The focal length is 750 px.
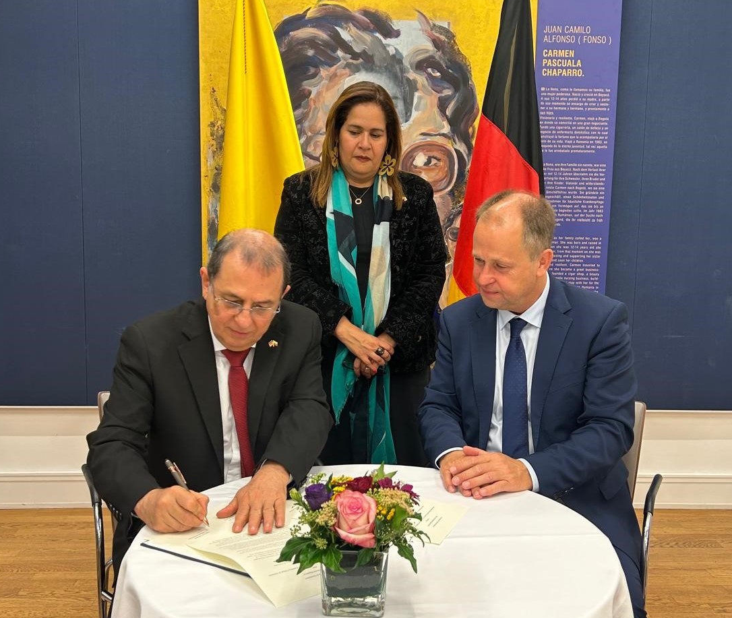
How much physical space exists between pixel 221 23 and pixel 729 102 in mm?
2841

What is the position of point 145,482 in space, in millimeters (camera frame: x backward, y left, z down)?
(-1903, 562, 441)

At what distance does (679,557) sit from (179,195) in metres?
3.25

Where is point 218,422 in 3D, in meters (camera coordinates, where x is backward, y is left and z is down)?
(-2.18, 0.43, 0.33)

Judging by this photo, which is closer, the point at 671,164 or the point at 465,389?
the point at 465,389

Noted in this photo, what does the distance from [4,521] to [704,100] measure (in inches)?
178

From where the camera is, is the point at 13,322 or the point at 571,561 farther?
the point at 13,322

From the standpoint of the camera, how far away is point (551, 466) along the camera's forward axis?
2171mm

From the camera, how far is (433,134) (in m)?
4.10

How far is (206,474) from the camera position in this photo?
7.24 feet

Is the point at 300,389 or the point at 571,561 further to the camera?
the point at 300,389

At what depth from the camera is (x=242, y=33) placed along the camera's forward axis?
12.1 ft

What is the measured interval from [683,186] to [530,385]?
8.07 ft

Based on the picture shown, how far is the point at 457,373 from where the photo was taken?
2.50m

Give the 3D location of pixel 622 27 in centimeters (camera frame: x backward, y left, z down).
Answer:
(-409, -141, -155)

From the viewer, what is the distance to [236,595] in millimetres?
1481

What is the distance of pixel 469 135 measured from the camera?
4.11m

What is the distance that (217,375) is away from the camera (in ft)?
7.28

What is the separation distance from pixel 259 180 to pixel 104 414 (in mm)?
1905

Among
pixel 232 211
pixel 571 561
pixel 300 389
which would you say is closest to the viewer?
pixel 571 561

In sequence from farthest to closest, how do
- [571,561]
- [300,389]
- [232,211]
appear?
[232,211] → [300,389] → [571,561]

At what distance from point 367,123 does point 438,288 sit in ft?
2.41

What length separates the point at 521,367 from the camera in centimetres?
239
